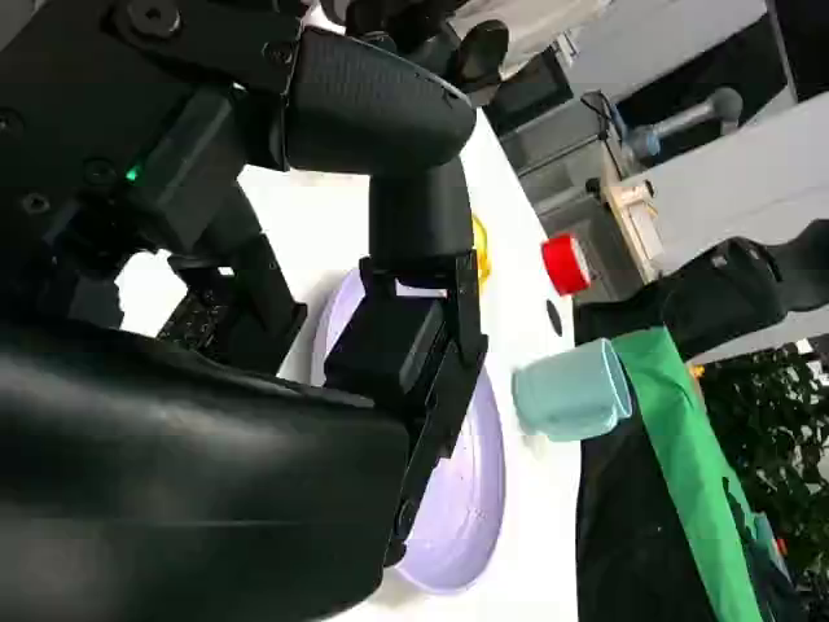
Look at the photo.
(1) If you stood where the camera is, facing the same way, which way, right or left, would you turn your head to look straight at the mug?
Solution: Right.
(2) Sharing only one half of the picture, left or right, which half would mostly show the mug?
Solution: Right.
